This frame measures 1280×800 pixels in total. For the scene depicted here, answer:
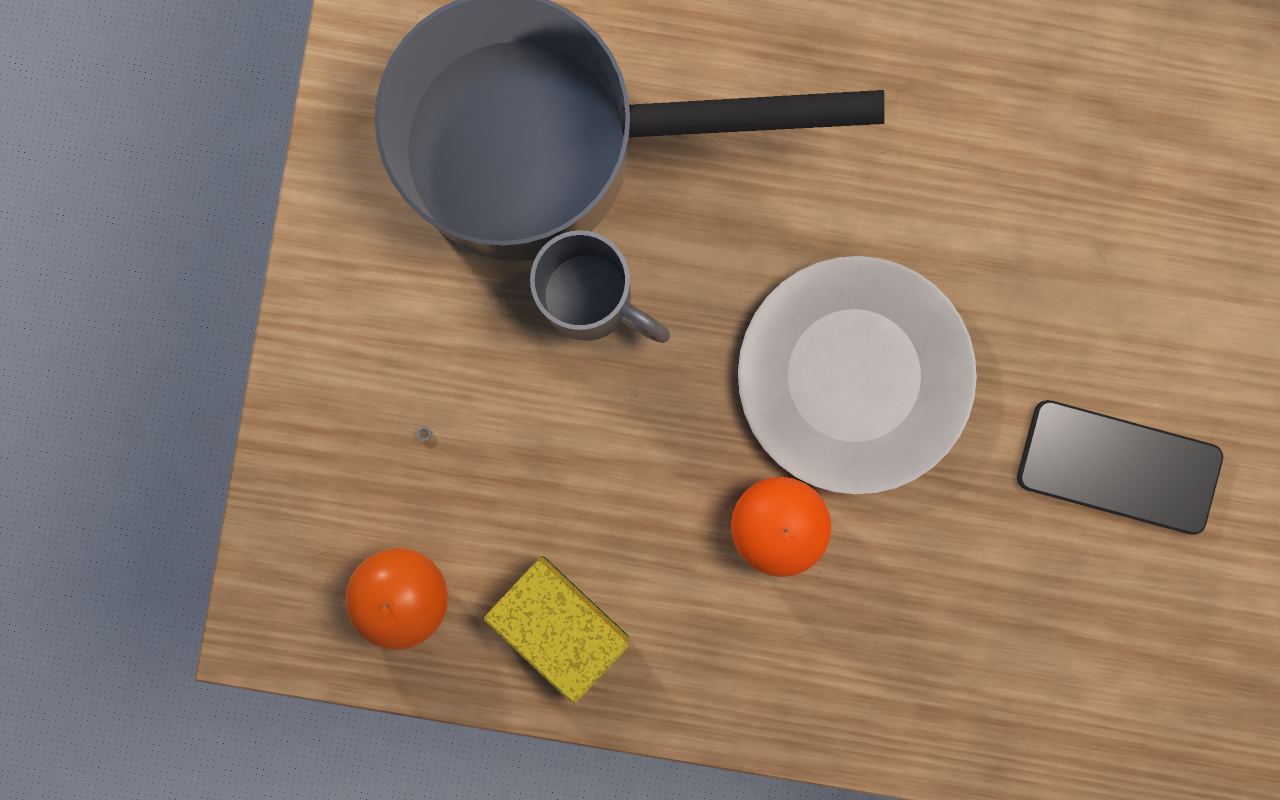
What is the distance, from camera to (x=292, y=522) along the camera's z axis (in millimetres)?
924

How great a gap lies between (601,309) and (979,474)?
30.3cm

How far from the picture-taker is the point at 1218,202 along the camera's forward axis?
93.0cm

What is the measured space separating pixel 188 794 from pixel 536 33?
1382 millimetres

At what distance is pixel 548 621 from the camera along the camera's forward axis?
884 mm

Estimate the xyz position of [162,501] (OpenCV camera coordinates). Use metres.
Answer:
(-0.701, 0.149, 1.845)

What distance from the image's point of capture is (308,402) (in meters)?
0.93

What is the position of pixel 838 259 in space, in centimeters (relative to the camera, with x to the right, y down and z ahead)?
(14.4, -10.2, 91.3)

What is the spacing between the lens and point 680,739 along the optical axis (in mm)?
920

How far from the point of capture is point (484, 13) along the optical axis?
0.87 metres

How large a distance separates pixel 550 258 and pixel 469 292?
0.09m

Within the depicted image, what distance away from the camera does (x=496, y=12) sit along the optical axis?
0.87 metres

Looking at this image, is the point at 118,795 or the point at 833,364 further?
the point at 118,795

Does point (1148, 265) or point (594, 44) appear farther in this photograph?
point (1148, 265)

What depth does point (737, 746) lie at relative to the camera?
0.92 meters

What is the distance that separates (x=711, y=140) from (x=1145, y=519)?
42.1 centimetres

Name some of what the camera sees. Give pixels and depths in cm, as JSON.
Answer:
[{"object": "mug", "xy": [588, 288], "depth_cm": 92.4}, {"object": "phone", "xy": [1120, 467], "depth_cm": 91.6}]

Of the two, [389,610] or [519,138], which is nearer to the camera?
[389,610]
